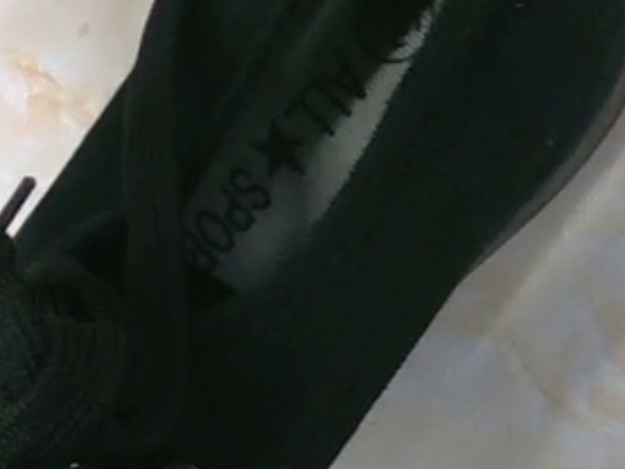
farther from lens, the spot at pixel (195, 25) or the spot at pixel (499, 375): the spot at pixel (499, 375)
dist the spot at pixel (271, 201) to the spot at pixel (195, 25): 3 cm
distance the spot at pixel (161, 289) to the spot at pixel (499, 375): 7 cm
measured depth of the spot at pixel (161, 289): 14 cm
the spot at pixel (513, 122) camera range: 14 cm
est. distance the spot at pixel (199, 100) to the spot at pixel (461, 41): 4 cm
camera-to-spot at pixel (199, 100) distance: 15 cm
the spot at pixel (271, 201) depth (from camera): 14 cm
